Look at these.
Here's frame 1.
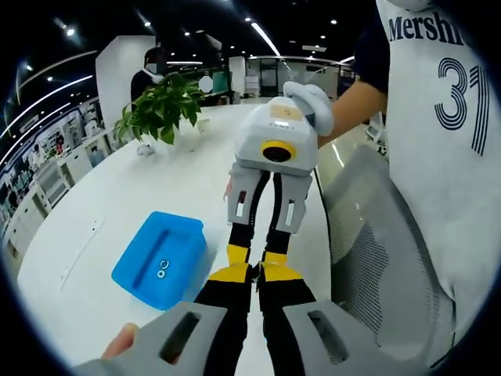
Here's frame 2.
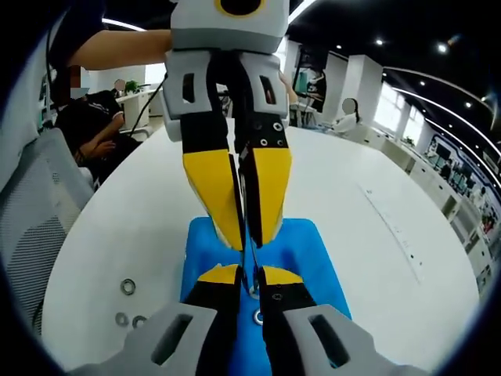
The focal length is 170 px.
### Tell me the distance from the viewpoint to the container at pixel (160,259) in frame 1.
0.257 m

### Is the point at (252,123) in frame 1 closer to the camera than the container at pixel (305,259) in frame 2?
Yes

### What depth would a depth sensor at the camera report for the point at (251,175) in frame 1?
0.171 m

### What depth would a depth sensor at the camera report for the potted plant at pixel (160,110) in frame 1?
0.446 m

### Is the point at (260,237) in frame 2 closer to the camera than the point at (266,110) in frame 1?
Yes

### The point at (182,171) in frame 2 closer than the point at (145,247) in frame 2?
No

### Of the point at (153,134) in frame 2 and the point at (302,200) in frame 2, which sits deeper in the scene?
The point at (153,134) in frame 2

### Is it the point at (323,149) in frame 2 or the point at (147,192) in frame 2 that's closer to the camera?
The point at (147,192) in frame 2

